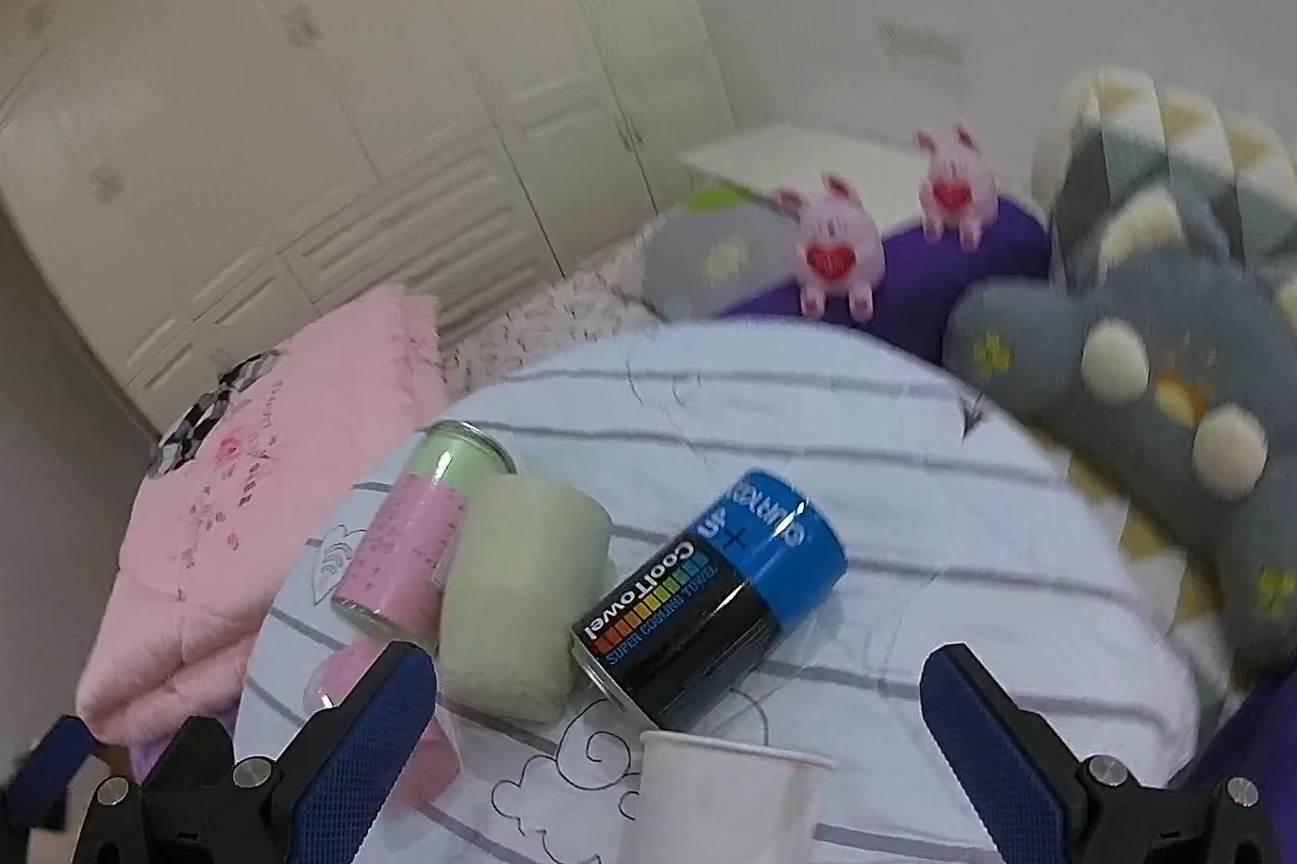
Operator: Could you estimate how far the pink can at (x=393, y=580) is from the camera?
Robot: In this image, the depth of the pink can at (x=393, y=580) is roughly 0.277 meters.
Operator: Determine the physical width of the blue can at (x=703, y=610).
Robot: For the blue can at (x=703, y=610), the width is 0.061 meters.
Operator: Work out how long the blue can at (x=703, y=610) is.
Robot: The longest measurement of the blue can at (x=703, y=610) is around 0.111 meters.
